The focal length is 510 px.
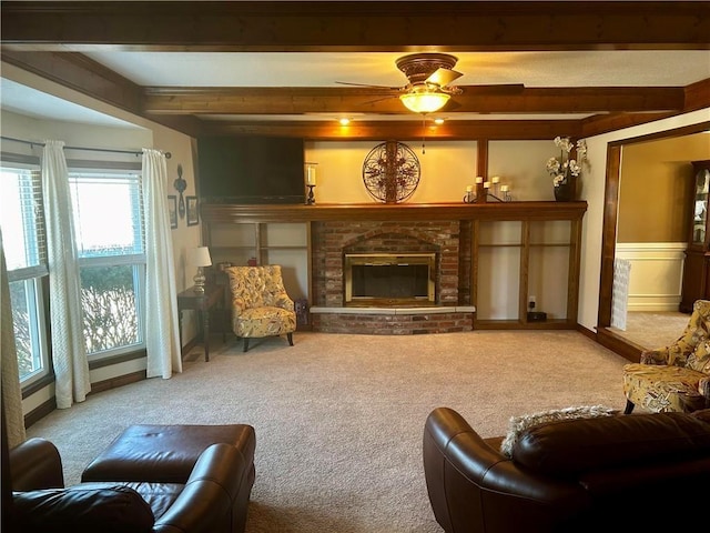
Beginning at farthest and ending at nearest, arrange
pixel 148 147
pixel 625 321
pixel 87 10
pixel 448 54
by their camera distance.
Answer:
pixel 625 321 > pixel 148 147 > pixel 448 54 > pixel 87 10

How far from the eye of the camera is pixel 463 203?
629cm

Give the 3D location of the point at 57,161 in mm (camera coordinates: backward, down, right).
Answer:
(-3906, -807, -2293)

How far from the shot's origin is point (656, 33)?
2.50 m

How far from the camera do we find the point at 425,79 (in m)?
3.43

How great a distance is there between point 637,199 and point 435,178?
2.83 m

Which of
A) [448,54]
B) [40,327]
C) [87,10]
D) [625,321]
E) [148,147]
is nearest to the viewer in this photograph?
[87,10]

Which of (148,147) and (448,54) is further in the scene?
(148,147)

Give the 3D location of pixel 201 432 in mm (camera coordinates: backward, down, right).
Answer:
(-2590, 847, -784)

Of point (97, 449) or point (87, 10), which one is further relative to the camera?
point (97, 449)

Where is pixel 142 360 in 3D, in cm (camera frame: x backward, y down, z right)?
(-482, 89, -202)

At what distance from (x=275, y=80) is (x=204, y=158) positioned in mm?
2457

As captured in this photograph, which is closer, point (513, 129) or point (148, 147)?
point (148, 147)

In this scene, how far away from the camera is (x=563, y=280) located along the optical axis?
6629 mm

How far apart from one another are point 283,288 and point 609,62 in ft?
13.4

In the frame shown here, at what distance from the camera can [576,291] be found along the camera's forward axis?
6441mm

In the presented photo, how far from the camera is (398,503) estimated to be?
2.73 meters

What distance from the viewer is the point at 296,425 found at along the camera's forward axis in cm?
369

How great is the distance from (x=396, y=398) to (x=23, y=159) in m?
3.37

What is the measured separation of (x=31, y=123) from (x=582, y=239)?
232 inches

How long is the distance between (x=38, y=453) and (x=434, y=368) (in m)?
3.52

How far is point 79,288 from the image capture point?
418 cm

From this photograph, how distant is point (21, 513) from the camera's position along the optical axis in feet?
4.46
